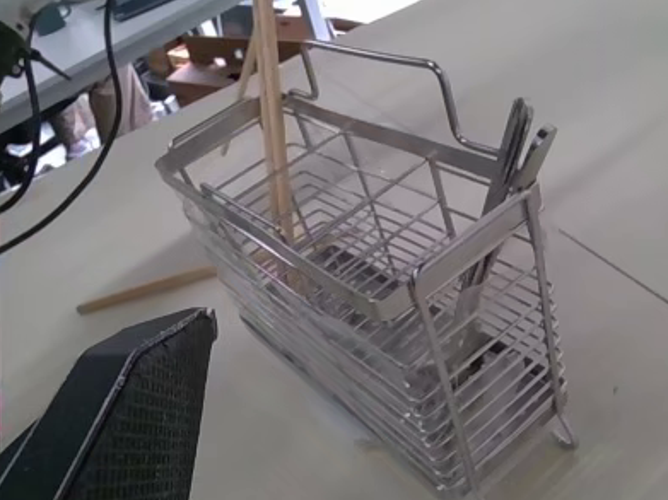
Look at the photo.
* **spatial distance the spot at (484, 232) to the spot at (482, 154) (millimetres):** 49
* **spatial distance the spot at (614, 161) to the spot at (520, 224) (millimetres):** 277
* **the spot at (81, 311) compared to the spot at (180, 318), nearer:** spot at (180, 318)
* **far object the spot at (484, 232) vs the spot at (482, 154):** spot at (482, 154)
